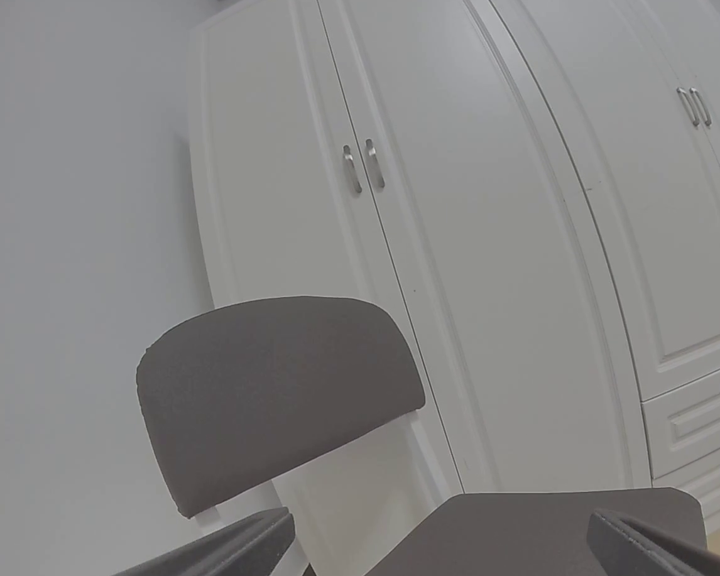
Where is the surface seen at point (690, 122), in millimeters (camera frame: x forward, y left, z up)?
(483, -714, 440)

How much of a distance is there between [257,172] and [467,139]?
446mm

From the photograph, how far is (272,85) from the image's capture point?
0.753 m

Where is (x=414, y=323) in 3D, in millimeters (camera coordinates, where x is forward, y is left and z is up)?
(591, -100, -63)

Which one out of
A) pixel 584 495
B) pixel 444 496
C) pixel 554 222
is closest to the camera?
pixel 584 495

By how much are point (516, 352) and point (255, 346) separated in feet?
1.437

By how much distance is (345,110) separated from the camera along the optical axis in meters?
0.687

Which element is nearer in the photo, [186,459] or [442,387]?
[186,459]

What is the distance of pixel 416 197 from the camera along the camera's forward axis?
61.9 centimetres

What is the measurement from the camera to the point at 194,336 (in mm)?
341

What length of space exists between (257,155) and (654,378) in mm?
962

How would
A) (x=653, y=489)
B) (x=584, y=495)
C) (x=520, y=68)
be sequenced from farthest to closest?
(x=520, y=68) > (x=584, y=495) > (x=653, y=489)

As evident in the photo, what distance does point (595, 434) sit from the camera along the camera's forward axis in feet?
1.541

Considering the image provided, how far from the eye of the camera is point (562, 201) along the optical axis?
1.788 ft

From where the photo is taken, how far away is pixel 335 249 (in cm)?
64.9

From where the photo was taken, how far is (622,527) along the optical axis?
0.167 feet

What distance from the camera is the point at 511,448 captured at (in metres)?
0.514

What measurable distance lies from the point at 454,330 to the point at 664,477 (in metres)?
0.570

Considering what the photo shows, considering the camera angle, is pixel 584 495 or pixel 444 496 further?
pixel 444 496

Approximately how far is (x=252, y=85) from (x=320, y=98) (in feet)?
0.686

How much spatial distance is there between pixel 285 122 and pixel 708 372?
1069 mm

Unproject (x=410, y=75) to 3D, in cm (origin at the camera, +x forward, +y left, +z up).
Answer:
(66.1, -8.8, 46.8)

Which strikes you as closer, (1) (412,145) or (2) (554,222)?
(2) (554,222)
